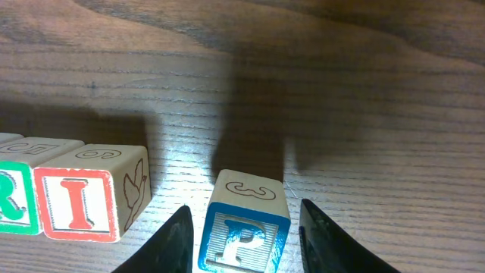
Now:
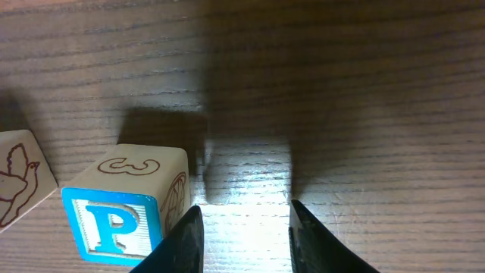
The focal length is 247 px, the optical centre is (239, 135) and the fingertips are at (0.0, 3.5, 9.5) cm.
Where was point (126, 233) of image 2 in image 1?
[249, 249]
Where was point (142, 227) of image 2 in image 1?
[266, 245]
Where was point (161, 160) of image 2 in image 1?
[272, 189]
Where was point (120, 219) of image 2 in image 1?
[249, 235]
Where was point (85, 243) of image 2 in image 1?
[206, 254]
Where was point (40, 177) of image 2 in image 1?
[145, 189]
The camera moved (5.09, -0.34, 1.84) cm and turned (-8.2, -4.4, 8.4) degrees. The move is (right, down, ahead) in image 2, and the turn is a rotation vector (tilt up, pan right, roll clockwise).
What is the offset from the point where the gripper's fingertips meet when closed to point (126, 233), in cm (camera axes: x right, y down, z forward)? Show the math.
In image 1: (249, 249)
Lens distortion: small
With the camera's turn undone = (249, 249) rotated by (8.2, 4.4, -8.4) degrees = (280, 205)
Shift in x = 280 - 126 = 154 px
Pixels from centre = 280 - 239 = 41 px
Depth = (focal length * move right - pixels from centre * move ahead) / shift = (247 * 5.09 - 41 * 1.84) / 154 = (1257.23 - 75.44) / 154 = 1181.79 / 154 = 7.7 cm
Right of the camera = (x - centre x) * depth / focal length = (126 - 239) * 7.7 / 247 = -3.5 cm
Down from the camera = (y - centre y) * depth / focal length = (233 - 135) * 7.7 / 247 = 3.1 cm
Offset = (right, down, depth) - fingertips = (-3.5, 3.1, 7.7) - (0.0, 3.5, 9.5) = (-3.5, -0.4, -1.8) cm
Between the fingers? maybe
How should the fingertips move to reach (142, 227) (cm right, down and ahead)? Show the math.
In image 1: (266, 245)
Lens distortion: small
With the camera's turn undone = (266, 245) rotated by (8.2, 4.4, -8.4) degrees = (296, 200)
Shift in x = 296 - 142 = 154 px
Pixels from centre = 296 - 239 = 57 px
Depth = (focal length * move right - pixels from centre * move ahead) / shift = (247 * 5.09 - 57 * 1.84) / 154 = (1257.23 - 104.88) / 154 = 1152.35 / 154 = 7.5 cm
Right of the camera = (x - centre x) * depth / focal length = (142 - 239) * 7.5 / 247 = -2.9 cm
Down from the camera = (y - centre y) * depth / focal length = (227 - 135) * 7.5 / 247 = 2.8 cm
Offset = (right, down, depth) - fingertips = (-2.9, 2.8, 7.5) - (0.0, 3.5, 9.5) = (-2.9, -0.7, -2.0) cm
Between the fingers? maybe
